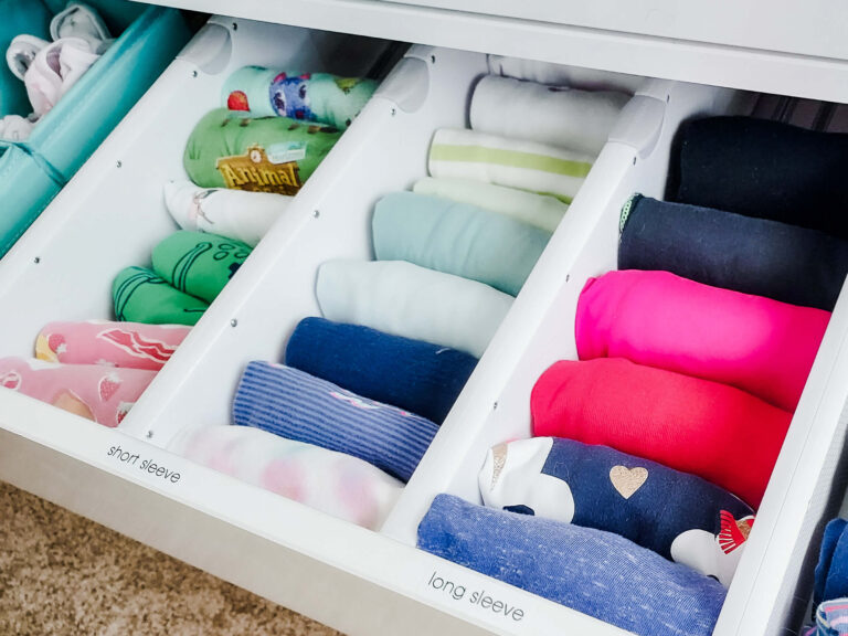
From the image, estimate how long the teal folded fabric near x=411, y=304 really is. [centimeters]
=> 13.2
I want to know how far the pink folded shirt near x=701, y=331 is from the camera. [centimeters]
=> 91.3
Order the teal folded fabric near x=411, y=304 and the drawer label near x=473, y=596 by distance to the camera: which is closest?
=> drawer label
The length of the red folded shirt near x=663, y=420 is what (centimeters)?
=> 15.9
